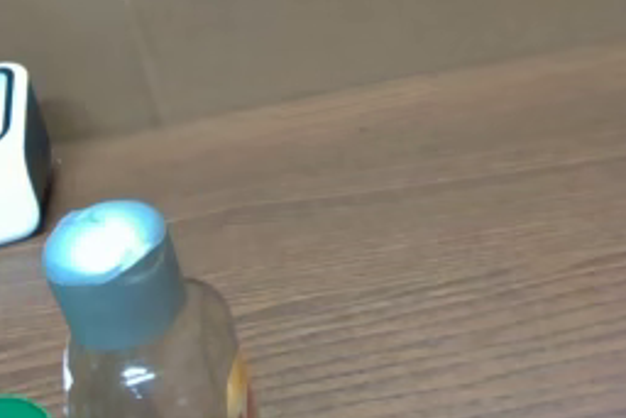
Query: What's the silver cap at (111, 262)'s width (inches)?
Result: 1.1
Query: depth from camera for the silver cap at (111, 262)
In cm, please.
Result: 18.3
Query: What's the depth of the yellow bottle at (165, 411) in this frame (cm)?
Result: 19.3
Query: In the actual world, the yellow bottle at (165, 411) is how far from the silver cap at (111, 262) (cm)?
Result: 4.1
